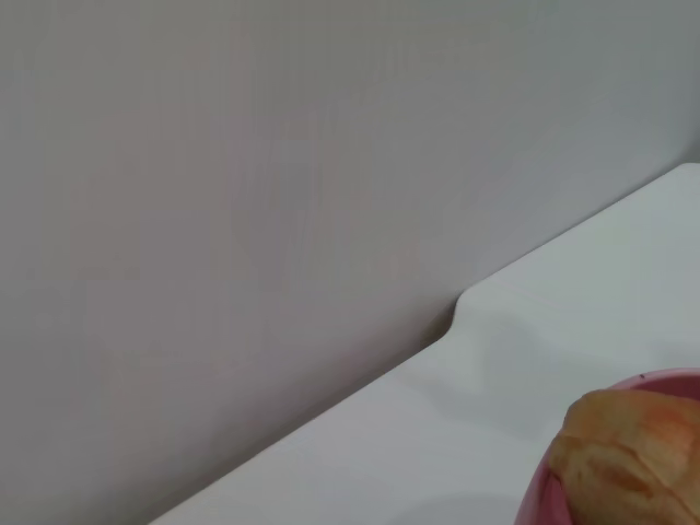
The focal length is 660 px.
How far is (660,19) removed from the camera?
504 millimetres

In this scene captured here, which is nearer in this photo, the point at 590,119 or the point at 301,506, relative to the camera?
the point at 301,506

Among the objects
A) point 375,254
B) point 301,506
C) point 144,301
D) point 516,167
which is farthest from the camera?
point 516,167

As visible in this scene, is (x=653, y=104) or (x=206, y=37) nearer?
(x=206, y=37)

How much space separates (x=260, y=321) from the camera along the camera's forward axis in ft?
1.163

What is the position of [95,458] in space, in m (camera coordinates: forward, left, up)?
(0.319, 0.117, -0.092)

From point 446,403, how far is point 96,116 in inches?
10.30

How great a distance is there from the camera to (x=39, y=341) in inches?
10.54

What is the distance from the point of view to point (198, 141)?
272mm

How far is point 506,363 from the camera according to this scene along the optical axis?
1.426 ft

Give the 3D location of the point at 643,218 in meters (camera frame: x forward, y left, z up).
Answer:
(0.597, -0.267, 0.042)

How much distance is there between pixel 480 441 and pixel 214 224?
19.8 centimetres

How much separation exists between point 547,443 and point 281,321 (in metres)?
0.167

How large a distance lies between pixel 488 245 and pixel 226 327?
22.9cm

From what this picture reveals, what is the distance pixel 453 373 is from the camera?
42.5cm

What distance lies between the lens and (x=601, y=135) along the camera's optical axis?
53.3 centimetres

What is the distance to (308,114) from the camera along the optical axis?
12.06 inches

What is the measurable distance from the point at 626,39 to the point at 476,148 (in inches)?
6.44

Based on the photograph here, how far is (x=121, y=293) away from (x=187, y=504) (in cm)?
12.4

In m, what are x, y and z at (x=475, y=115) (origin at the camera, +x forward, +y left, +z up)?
(0.399, -0.079, 0.090)

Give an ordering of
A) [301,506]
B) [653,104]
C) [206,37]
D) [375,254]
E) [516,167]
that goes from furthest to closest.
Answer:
[653,104]
[516,167]
[375,254]
[301,506]
[206,37]

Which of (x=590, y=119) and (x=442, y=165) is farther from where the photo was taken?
(x=590, y=119)

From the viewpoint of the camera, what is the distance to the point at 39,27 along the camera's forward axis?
0.211 metres
